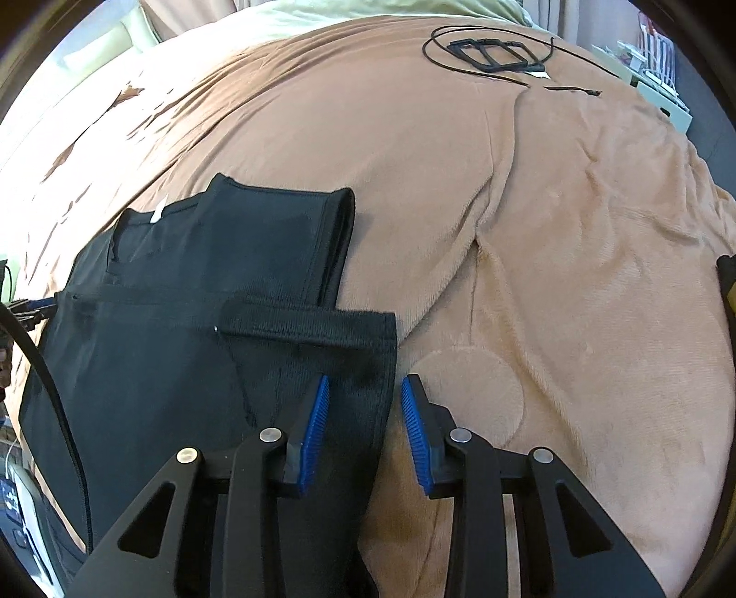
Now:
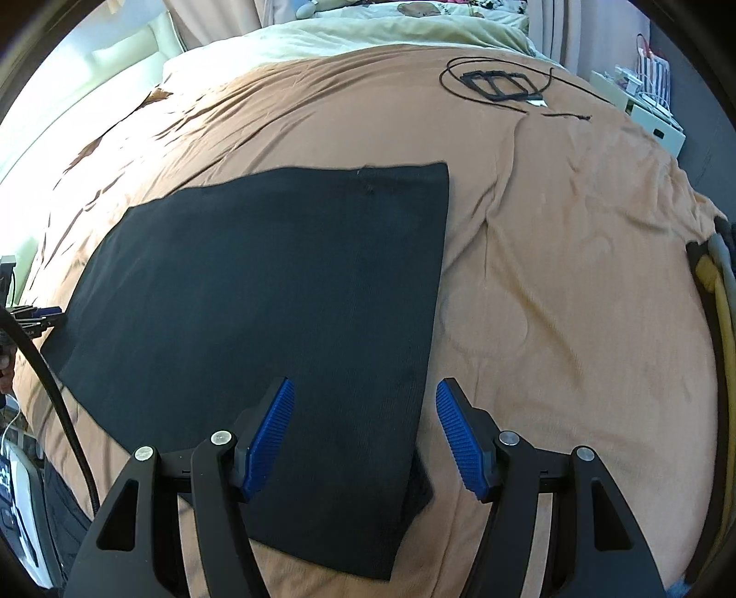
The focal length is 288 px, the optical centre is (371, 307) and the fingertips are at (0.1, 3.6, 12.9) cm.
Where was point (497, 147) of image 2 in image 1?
[494, 128]
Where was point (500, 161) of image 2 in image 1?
[497, 146]
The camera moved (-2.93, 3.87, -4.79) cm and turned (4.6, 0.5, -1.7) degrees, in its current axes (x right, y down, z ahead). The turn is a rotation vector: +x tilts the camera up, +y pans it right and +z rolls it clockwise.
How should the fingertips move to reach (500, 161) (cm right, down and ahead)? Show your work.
Same point in image 1: (497, 146)
Lens distortion: too large to triangulate
Estimated depth ≈ 23.4 cm
Right of the camera ≈ 12.5 cm
Down from the camera ≈ -14.2 cm
From the fingertips = (right, down, depth) - fingertips = (12.5, -14.2, 23.4) - (0.1, 3.6, 12.9) = (12.4, -17.8, 10.5) cm
Between the fingers? no
